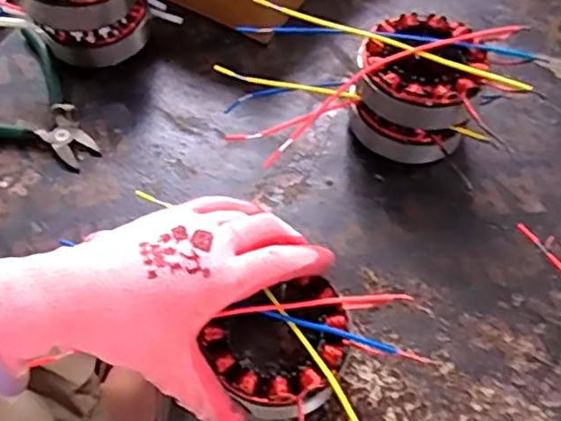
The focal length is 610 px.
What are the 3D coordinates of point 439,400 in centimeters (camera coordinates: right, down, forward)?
(9.3, 11.1, 36.6)

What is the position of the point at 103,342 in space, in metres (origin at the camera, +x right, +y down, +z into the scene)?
(-0.087, 0.065, 0.302)

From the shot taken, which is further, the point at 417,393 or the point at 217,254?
the point at 417,393

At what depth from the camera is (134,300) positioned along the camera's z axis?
29.9 centimetres

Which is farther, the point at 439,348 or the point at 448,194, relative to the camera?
the point at 448,194

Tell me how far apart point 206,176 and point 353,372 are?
17.3cm

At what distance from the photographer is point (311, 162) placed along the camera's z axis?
0.454m

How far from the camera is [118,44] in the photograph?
0.479 m

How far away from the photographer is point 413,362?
377 mm

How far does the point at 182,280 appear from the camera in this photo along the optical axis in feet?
1.007

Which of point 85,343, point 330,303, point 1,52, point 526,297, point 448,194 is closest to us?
point 85,343

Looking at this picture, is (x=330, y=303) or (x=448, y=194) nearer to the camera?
(x=330, y=303)

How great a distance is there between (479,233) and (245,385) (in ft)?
0.651

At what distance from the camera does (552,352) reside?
382 millimetres

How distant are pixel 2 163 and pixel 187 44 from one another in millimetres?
180

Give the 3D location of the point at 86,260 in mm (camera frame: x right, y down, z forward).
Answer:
(-97, 25, 306)

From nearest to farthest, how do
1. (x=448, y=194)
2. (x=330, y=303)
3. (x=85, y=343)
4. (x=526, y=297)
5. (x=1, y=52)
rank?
(x=85, y=343) < (x=330, y=303) < (x=526, y=297) < (x=448, y=194) < (x=1, y=52)

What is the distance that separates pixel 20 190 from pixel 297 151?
0.203 metres

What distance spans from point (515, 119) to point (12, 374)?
0.393 meters

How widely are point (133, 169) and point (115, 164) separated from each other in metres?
0.015

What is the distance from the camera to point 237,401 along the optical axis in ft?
1.102

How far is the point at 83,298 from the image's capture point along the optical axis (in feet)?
0.958

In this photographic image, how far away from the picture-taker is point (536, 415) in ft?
1.183
